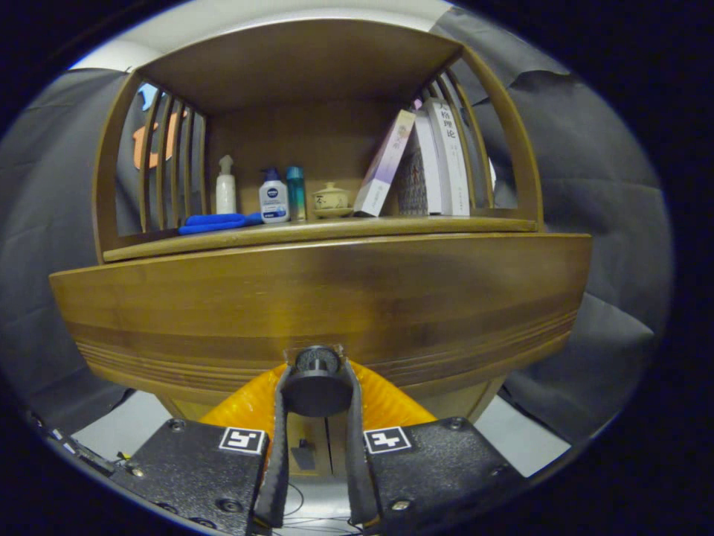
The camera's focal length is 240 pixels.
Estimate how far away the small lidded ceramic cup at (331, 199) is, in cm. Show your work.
True span ≈ 7.1 cm
Opposite edges: (312, 202), (349, 198)
Apparent span = √((349 − 312)² + (202 − 198)²) = 37 px
Depth = focal length × true span / apparent span = 240 × 7.1 / 37 = 46.1 cm
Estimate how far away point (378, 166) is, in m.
0.320
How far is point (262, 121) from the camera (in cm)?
44.7
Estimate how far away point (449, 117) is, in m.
0.269
